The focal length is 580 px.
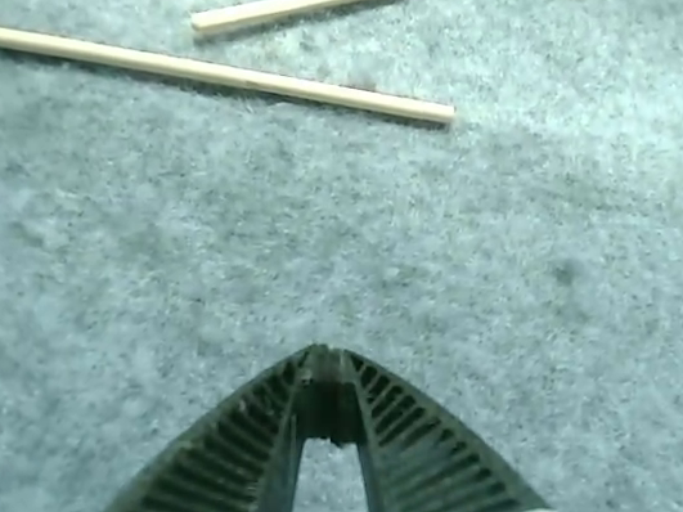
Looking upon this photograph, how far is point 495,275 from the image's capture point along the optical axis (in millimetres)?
181

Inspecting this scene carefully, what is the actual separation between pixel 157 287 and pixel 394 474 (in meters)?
0.100

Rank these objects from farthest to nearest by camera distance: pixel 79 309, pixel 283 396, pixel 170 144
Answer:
1. pixel 170 144
2. pixel 79 309
3. pixel 283 396

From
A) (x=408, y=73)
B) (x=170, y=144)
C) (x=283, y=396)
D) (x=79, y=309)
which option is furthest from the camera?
(x=408, y=73)

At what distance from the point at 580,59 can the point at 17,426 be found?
0.219 metres

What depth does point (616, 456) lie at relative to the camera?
0.165 metres

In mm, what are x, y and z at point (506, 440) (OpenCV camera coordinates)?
(47, 52, 163)

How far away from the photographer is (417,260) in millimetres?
180

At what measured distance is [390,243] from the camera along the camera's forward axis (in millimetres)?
181

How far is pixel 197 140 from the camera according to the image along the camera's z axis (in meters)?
0.185

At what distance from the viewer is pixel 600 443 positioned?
0.166 meters

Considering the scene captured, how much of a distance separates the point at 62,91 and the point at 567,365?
17.6cm

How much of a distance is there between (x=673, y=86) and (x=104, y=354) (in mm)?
221

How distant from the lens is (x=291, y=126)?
191mm

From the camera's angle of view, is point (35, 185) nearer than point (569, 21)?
Yes

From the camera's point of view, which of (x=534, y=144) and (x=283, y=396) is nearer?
(x=283, y=396)

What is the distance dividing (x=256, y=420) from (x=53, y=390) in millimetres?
76

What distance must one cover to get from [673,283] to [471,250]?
70 mm

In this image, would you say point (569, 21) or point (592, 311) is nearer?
point (592, 311)

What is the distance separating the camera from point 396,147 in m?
0.193

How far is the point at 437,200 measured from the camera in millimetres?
188

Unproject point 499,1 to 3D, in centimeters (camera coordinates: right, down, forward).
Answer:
(6.1, -9.9, 22.2)

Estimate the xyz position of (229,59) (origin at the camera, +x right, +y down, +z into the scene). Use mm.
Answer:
(-37, -66, 197)
